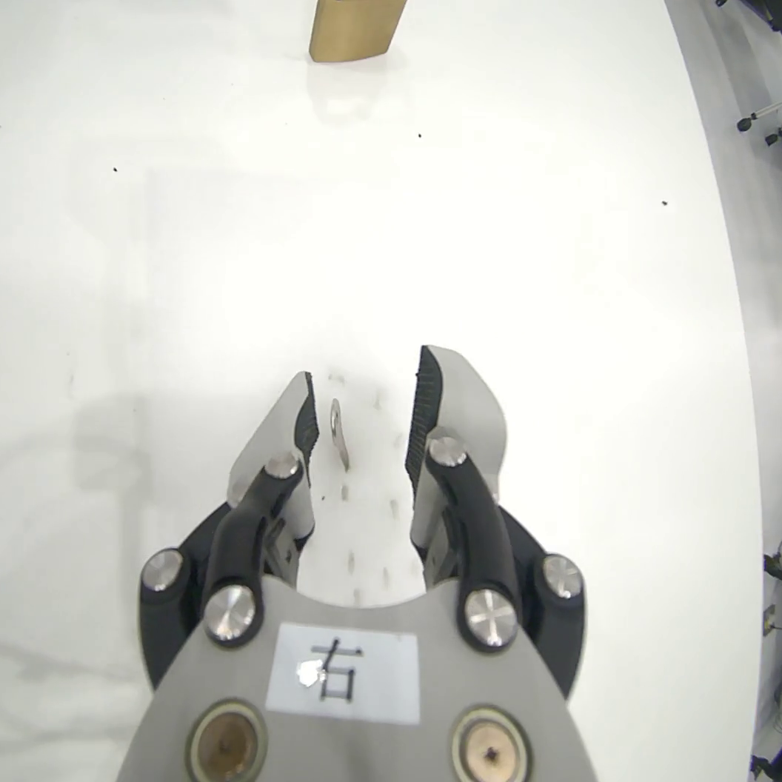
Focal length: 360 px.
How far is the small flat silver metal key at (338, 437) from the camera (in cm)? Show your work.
Physical span ≈ 3.1 cm
Opposite edges: (332, 400), (344, 471)
Apparent span = sqrt((344 - 332)^2 + (471 - 400)^2) = 72 px
Depth = focal length * physical span / apparent span = 360 * 3.1 / 72 = 15.5 cm
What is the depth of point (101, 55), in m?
0.15
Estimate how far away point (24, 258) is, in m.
0.13
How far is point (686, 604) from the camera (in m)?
0.20
